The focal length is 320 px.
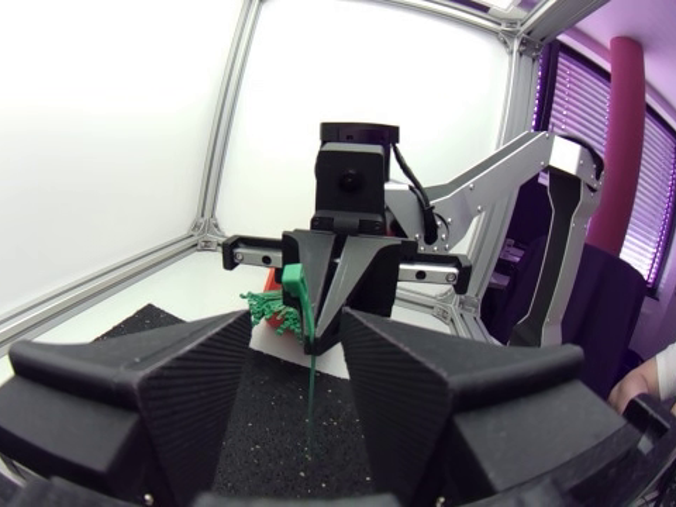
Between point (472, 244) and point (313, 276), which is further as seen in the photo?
point (472, 244)

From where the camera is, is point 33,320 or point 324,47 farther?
point 324,47

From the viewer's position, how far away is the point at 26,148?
0.817 feet

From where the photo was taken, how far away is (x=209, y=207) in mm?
802

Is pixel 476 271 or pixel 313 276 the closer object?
pixel 313 276

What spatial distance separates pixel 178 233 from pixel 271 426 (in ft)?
1.901

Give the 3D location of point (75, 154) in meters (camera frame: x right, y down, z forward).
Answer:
(-0.396, -0.147, 0.346)

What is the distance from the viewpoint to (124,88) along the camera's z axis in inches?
15.68

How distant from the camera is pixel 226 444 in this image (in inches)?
11.30

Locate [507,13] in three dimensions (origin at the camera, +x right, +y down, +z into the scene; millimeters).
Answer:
(441, -558, 528)

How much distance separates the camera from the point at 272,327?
1.835ft

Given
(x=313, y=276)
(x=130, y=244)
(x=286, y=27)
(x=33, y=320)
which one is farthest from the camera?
(x=286, y=27)

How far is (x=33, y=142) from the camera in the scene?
258mm

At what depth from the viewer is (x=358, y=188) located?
0.668 ft

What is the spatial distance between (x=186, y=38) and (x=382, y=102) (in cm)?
47.8

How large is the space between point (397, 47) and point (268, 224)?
57.6cm

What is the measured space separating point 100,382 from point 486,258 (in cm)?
83.0

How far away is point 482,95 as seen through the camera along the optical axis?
67.5cm

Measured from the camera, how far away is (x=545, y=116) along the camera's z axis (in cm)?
204.5

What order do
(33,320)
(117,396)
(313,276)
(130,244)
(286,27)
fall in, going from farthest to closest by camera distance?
(286,27) > (130,244) > (33,320) > (313,276) > (117,396)

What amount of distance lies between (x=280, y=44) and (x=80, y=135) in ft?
1.837

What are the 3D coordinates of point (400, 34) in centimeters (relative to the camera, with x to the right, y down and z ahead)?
(17.6, -53.8, 65.2)

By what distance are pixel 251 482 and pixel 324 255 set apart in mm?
256
